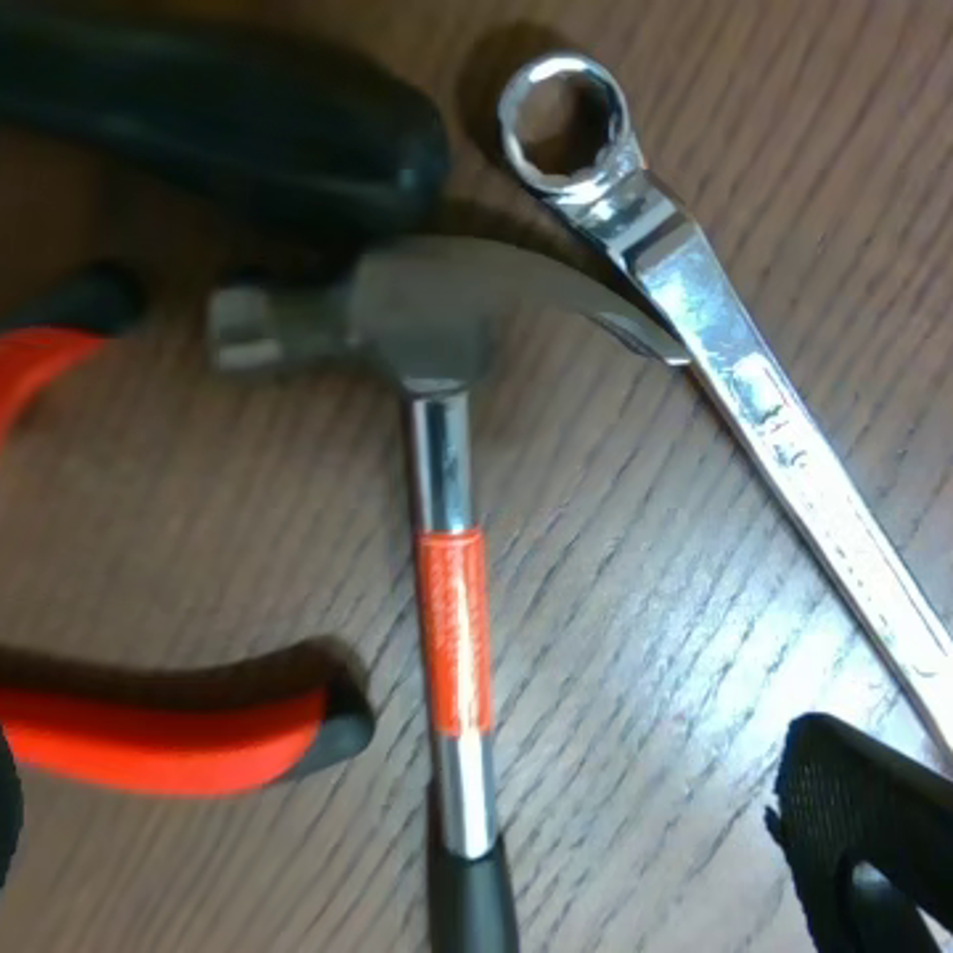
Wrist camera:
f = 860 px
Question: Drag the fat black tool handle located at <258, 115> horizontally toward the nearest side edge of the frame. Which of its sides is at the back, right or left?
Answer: right

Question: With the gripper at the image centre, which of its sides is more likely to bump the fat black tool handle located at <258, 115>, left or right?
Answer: left

